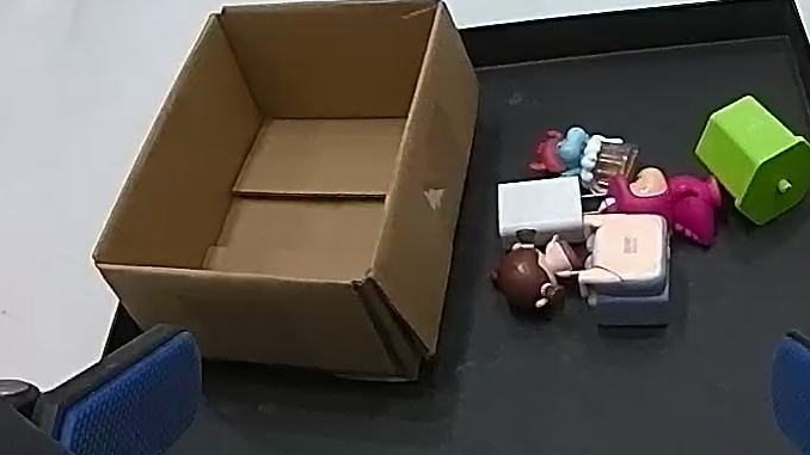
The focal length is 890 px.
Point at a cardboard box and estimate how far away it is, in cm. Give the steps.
Pixel: (288, 201)
Edge pixels: (144, 147), (459, 202)
Size in pixels = √((459 − 144)² + (202 − 147)²) = 320 px
True size ≈ 17.6 cm
Distance from the camera = focal length × true size / size in pixels = 890 × 17.6 / 320 = 49.0 cm
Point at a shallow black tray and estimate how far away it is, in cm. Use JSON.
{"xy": [553, 444], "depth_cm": 40.0}
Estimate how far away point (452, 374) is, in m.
0.437
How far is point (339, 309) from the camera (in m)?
0.380
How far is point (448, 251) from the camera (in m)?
0.455
